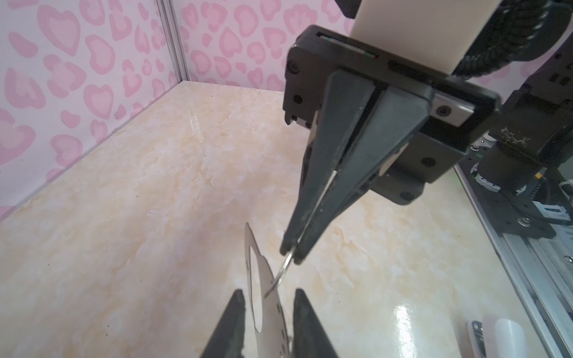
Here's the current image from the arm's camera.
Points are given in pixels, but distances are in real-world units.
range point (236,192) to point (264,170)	7.0 centimetres
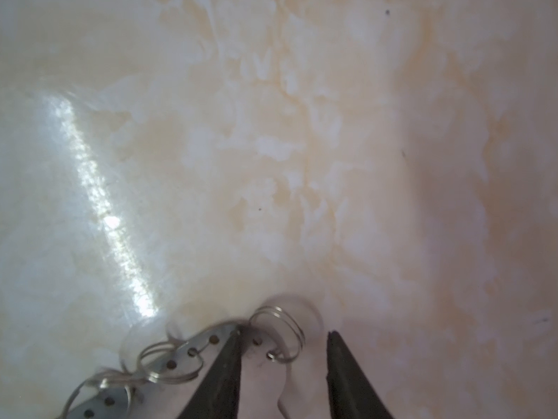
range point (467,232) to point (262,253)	8.7 centimetres
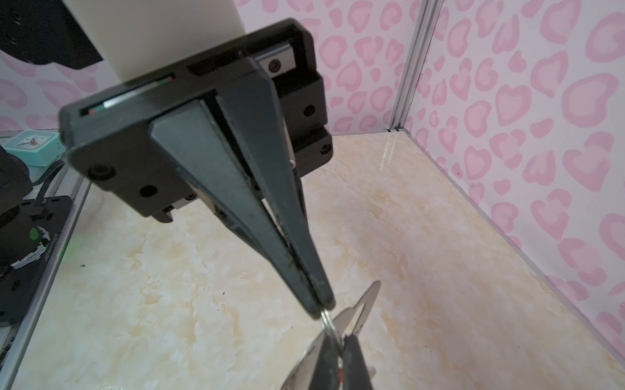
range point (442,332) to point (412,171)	35.7 centimetres
